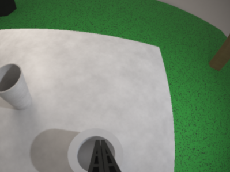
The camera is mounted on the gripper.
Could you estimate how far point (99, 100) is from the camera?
The estimated depth of point (99, 100) from the camera is 0.36 meters.
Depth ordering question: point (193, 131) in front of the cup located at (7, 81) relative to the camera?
No
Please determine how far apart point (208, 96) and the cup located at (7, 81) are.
The 3D distance between point (208, 96) and the cup located at (7, 81) comes to 2.02 meters.
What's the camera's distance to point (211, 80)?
Measured from the camera, point (211, 80) is 1.75 meters away.
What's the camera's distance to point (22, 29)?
From the viewpoint of this photo, point (22, 29) is 0.49 meters away.
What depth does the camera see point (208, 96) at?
In this image, the depth of point (208, 96) is roughly 1.54 meters.
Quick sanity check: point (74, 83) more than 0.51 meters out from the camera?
No
